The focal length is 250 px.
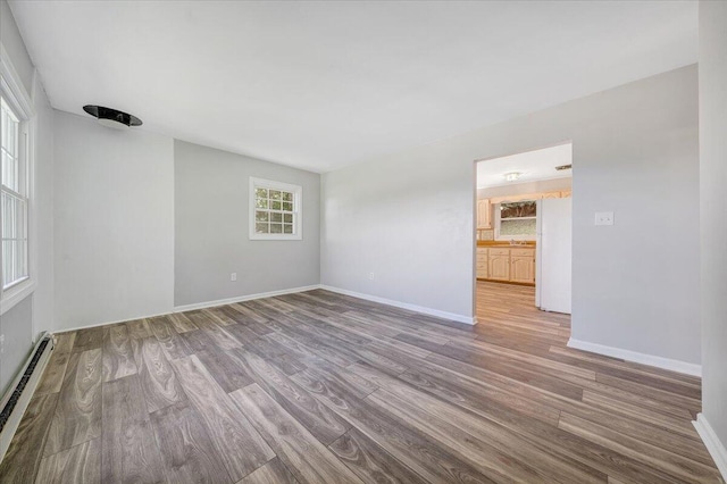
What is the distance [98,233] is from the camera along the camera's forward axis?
3062 mm

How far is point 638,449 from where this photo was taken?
1290 mm

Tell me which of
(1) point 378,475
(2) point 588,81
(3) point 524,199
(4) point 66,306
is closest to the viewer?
(1) point 378,475

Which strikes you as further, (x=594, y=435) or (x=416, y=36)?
(x=416, y=36)

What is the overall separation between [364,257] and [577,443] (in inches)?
140

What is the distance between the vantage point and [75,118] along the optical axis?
2936mm

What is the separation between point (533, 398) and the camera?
5.63ft

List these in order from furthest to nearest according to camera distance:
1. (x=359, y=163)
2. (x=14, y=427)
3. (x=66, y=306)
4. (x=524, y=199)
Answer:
(x=524, y=199) > (x=359, y=163) > (x=66, y=306) > (x=14, y=427)

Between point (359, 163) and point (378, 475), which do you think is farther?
point (359, 163)

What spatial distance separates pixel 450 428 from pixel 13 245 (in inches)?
136

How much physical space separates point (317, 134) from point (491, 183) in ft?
15.9

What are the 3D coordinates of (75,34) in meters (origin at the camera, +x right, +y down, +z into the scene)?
(-1.98, -1.43, 1.76)

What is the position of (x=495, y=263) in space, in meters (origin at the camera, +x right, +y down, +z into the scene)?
(3.25, 0.52, 6.25)

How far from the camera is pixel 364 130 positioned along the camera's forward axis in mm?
3275

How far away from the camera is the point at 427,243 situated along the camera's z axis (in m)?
3.71

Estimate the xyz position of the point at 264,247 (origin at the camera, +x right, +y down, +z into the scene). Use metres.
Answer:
(-1.80, 0.09, 4.61)

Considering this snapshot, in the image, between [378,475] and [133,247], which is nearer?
[378,475]

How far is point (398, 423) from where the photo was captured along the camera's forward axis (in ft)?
4.87

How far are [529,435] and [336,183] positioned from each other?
15.1ft

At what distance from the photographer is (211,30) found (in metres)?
1.71

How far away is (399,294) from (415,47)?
316 centimetres

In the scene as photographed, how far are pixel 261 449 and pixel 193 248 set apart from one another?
11.0ft

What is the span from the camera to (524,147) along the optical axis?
283cm
